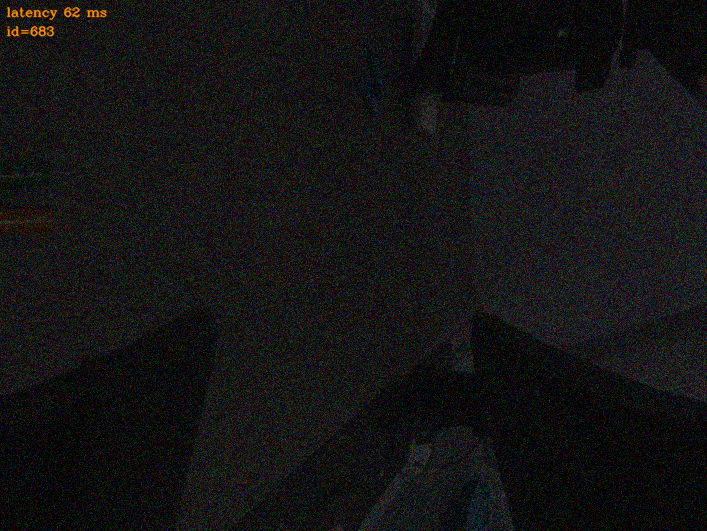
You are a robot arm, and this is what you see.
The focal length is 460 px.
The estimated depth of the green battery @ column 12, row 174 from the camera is 0.166 m.
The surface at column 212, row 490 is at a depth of 0.270 m.
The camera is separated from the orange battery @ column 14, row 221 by 0.167 m.
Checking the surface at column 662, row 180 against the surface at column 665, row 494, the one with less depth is the surface at column 665, row 494.
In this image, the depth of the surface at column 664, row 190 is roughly 0.652 m.
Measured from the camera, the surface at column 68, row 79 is 0.190 m away.
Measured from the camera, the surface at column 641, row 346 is 0.409 m away.
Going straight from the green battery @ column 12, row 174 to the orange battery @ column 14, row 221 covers 0.017 m.
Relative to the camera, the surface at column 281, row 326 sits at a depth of 0.322 m.
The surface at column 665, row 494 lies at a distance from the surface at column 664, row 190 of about 0.731 m.
